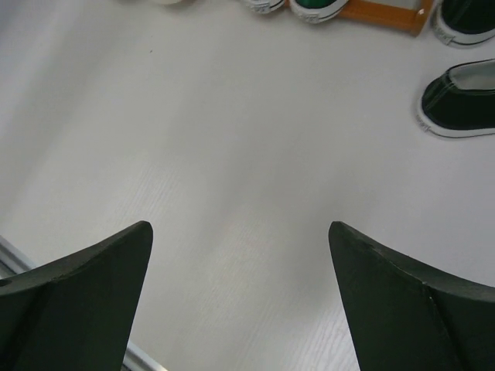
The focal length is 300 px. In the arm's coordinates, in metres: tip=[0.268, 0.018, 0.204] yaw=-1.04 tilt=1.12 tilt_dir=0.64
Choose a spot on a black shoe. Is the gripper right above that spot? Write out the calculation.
Black shoe: pixel (456, 107)
Spot straight below the gripper: (278, 247)
Offset right in the picture ≈ 0.177 m
Offset up in the picture ≈ 0.127 m
Picture right, in the arm's axes = (cos(yaw), sin(yaw)) = (cos(-1.04), sin(-1.04)) = (0.506, -0.862)
Picture up, in the arm's axes = (-sin(yaw), cos(yaw)) = (0.862, 0.506)
Move = offset right × picture right + offset up × picture up = 0.177 × (0.506, -0.862) + 0.127 × (0.862, 0.506) = (0.199, -0.088) m
Goal = tip + move = (0.268, 0.018) + (0.199, -0.088) = (0.467, -0.070) m
Distance to move = √(0.199² + (-0.088)²) = 0.218 m
Lined up (within 0.02 m)? 0.218 ≥ 0.02, so no
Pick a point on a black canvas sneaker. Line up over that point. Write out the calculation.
Black canvas sneaker: pixel (462, 22)
Spot straight below the gripper: (278, 247)
Offset right in the picture ≈ 0.196 m
Offset up in the picture ≈ 0.222 m
Picture right, in the arm's axes = (cos(yaw), sin(yaw)) = (cos(-1.04), sin(-1.04)) = (0.506, -0.862)
Picture up, in the arm's axes = (-sin(yaw), cos(yaw)) = (0.862, 0.506)
Move = offset right × picture right + offset up × picture up = 0.196 × (0.506, -0.862) + 0.222 × (0.862, 0.506) = (0.291, -0.057) m
Goal = tip + move = (0.268, 0.018) + (0.291, -0.057) = (0.559, -0.039) m
Distance to move = √(0.291² + (-0.057)²) = 0.297 m
Lined up already (within 0.02 m)? 0.297 ≥ 0.02, so no
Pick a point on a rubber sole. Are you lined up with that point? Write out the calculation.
Rubber sole: pixel (449, 36)
Spot straight below the gripper: (278, 247)
Offset right in the picture ≈ 0.192 m
Offset up in the picture ≈ 0.222 m
Picture right, in the arm's axes = (cos(yaw), sin(yaw)) = (cos(-1.04), sin(-1.04)) = (0.506, -0.862)
Picture up, in the arm's axes = (-sin(yaw), cos(yaw)) = (0.862, 0.506)
Move = offset right × picture right + offset up × picture up = 0.192 × (0.506, -0.862) + 0.222 × (0.862, 0.506) = (0.289, -0.053) m
Goal = tip + move = (0.268, 0.018) + (0.289, -0.053) = (0.557, -0.035) m
Distance to move = √(0.289² + (-0.053)²) = 0.294 m
Lined up (within 0.02 m)? 0.294 ≥ 0.02, so no
